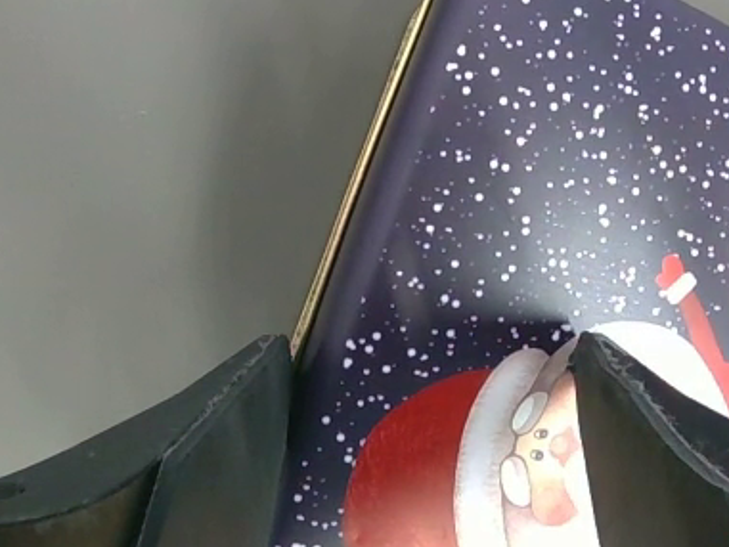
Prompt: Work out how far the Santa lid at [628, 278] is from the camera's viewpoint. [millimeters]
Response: 146

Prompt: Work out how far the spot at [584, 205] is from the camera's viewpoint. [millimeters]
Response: 142

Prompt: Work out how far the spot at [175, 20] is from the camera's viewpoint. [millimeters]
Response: 171

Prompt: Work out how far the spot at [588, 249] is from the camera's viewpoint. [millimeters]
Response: 143

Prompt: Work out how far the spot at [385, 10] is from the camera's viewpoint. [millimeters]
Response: 184

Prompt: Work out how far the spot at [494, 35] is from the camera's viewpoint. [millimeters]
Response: 133

